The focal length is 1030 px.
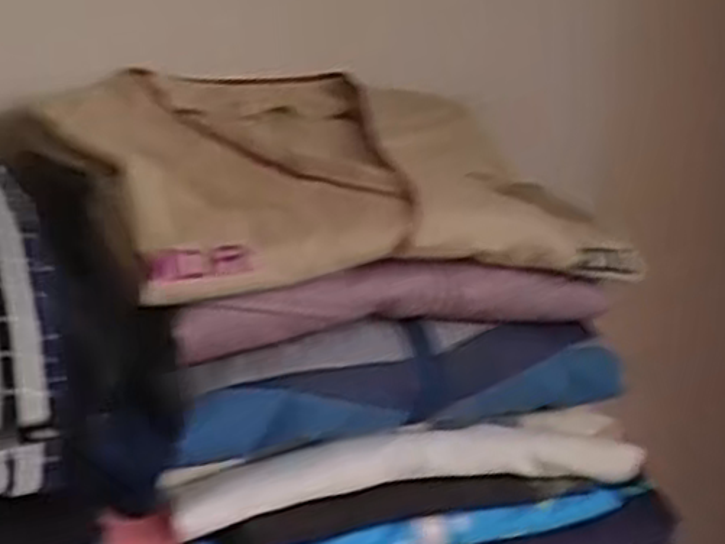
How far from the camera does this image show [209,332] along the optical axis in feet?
1.51

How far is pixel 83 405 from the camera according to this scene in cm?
37.0

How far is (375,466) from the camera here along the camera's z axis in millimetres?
518

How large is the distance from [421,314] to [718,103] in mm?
811

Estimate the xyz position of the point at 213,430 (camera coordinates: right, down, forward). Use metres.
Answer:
(-0.068, 0.072, 0.469)

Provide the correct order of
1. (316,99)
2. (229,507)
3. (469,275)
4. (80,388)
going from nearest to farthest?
1. (80,388)
2. (229,507)
3. (469,275)
4. (316,99)

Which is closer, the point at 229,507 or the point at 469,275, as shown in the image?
the point at 229,507

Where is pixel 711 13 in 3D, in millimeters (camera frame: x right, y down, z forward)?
(403, -299, 1173)

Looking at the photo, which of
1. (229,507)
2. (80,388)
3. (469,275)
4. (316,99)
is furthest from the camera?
(316,99)

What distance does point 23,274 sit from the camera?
1.159 feet

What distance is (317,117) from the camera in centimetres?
66.2

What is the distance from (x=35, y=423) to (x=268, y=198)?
0.22 metres

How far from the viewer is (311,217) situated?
0.49 metres

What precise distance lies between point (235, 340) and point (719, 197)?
89.8cm

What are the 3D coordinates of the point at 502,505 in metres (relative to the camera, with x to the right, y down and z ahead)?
(0.079, 0.131, 0.572)

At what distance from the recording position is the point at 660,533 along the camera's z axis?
0.62 meters

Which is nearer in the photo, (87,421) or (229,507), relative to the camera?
(87,421)

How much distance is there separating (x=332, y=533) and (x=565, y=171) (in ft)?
1.54

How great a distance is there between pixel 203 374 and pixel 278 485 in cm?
6.7

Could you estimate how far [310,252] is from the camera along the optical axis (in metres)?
0.46

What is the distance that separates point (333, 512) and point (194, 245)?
0.15 meters

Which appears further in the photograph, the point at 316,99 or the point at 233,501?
the point at 316,99

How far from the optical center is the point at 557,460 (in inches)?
22.74
